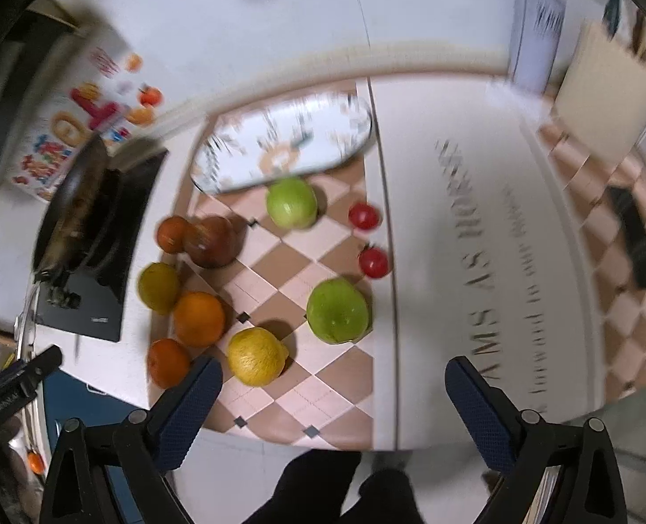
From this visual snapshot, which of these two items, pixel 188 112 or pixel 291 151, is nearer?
pixel 291 151

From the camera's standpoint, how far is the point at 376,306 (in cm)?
25.6

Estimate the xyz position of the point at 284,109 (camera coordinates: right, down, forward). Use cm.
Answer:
(-6.1, -23.9, 37.8)

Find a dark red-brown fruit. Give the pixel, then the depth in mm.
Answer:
[213, 241], 295 mm

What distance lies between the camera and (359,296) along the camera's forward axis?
0.801 feet

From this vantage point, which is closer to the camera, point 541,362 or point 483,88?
point 541,362

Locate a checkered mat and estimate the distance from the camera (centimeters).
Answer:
(291, 263), 29.8 centimeters

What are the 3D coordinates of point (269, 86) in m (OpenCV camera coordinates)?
(-0.104, -0.337, 0.437)

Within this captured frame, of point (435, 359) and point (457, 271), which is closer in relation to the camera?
point (435, 359)

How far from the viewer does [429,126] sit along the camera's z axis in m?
0.318

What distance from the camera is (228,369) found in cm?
27.6

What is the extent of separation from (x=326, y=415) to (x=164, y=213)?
0.399 m

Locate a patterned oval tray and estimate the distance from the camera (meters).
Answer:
(286, 142), 0.364 meters

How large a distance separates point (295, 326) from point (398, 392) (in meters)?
0.121

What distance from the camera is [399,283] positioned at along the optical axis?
25.8 centimetres

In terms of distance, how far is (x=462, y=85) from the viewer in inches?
13.19

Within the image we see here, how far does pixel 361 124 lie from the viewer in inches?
12.56

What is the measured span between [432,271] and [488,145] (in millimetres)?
196

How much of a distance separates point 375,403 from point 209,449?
4.161 feet

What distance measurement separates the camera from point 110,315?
36.7 centimetres
